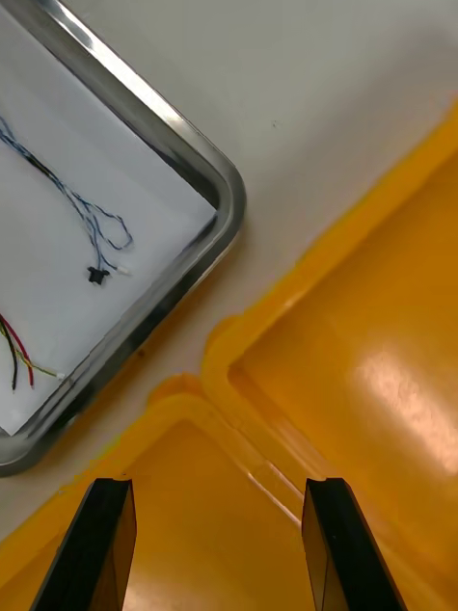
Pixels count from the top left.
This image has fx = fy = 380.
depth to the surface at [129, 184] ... 10.1 inches
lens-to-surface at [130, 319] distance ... 10.3 inches
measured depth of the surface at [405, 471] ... 11.9 inches
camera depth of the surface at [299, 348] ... 11.2 inches
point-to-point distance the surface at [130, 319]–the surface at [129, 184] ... 3.6 inches
